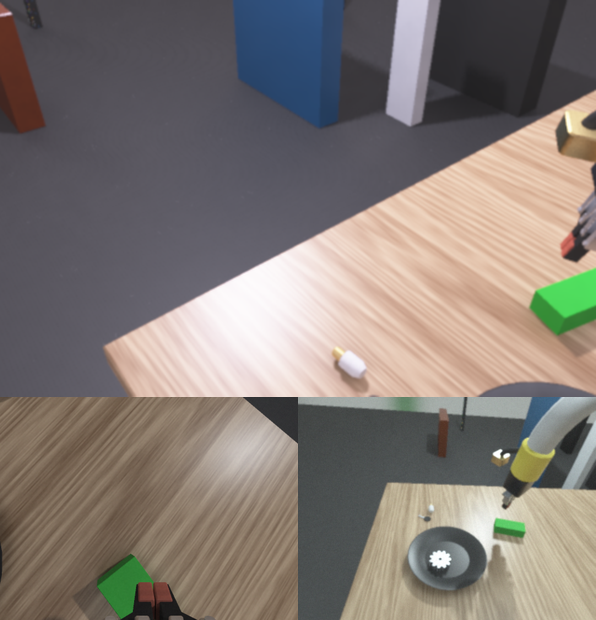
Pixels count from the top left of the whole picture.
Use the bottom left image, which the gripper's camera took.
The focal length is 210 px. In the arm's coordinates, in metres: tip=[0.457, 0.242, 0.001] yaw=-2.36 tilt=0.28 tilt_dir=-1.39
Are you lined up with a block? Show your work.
Block: pixel (123, 585)
Spot straight below the gripper: (138, 577)
Error right in the image: about -0.014 m
Error up in the image: about -0.006 m
Image right, in the arm's axes = (cos(yaw), sin(yaw)) = (cos(-2.36), sin(-2.36)) = (-0.710, -0.704)
Image up, in the arm's axes = (-sin(yaw), cos(yaw)) = (0.704, -0.710)
Move = error right * image right + error up * image up = -0.014 * (-0.710, -0.704) + (-0.006) * (0.704, -0.710) = (0.006, 0.014) m
Goal = tip + move = (0.457, 0.242) + (0.006, 0.014) = (0.463, 0.256) m
Length of the move = sqrt(0.006^2 + 0.014^2) = 0.015 m
Lined up (within 0.02 m)? 0.015 < 0.02, so yes
